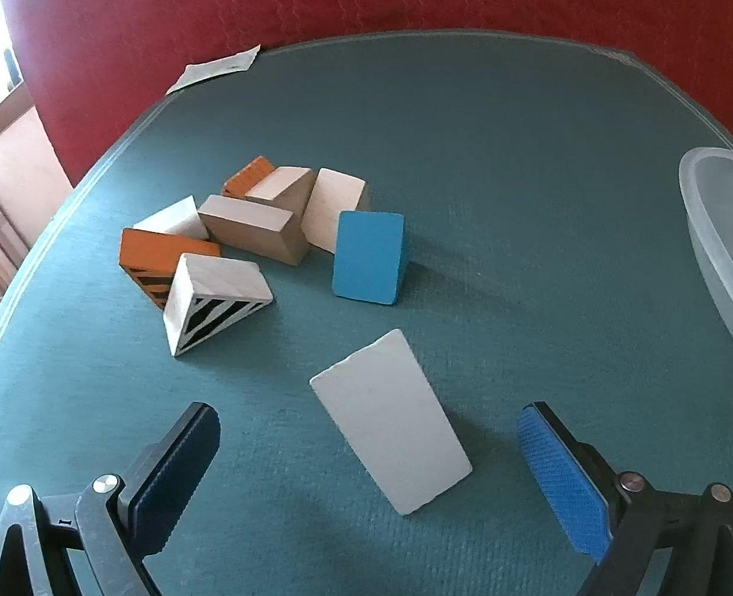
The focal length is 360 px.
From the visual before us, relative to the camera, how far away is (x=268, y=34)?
455mm

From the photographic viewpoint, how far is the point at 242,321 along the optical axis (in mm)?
160

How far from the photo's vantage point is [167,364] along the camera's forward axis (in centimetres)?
15.0

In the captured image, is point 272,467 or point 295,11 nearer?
point 272,467

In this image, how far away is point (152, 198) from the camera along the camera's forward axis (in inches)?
9.69

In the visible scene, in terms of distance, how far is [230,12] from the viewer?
0.420m

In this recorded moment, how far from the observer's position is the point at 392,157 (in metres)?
0.224

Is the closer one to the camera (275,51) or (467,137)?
(467,137)

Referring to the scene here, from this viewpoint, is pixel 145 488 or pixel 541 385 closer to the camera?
pixel 145 488

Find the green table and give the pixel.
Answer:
(517, 150)

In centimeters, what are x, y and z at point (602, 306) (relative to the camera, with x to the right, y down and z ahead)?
(10.3, 0.4, 13.7)

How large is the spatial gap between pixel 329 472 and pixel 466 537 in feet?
0.166

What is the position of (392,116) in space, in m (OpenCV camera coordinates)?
(0.019, -0.140, 0.260)

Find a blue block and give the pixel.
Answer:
[367,257]

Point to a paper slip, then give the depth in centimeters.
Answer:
(216,70), 43.6 centimeters

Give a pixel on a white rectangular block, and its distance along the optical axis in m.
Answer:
[391, 420], 0.099 m

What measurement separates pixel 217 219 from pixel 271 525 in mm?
139

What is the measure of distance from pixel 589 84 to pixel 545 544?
15.83 inches

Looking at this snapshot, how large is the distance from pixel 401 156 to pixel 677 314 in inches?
7.31

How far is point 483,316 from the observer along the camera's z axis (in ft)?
0.473

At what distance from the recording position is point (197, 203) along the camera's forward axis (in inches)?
8.97
